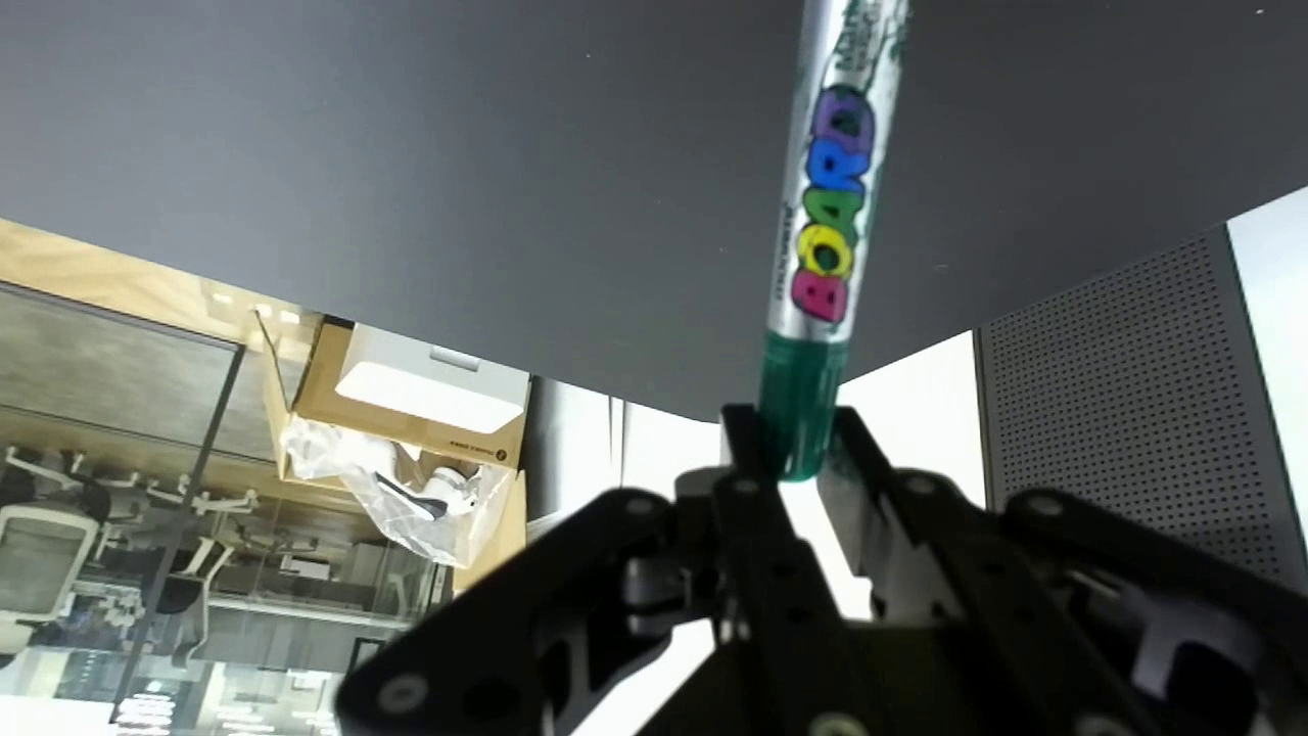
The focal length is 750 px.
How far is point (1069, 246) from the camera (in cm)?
44.5
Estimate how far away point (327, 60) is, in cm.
36.6
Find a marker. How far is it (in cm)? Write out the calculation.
Position in the image: (814, 284)
Opposite edges: (779, 230), (866, 243)
Span in the image = sqrt((866 - 779)**2 + (243 - 230)**2) = 88 px
Actual span ~ 1.5 cm
Depth = focal length * actual span / span in the image = 750 * 1.5 / 88 = 12.8 cm
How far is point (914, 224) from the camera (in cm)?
44.1
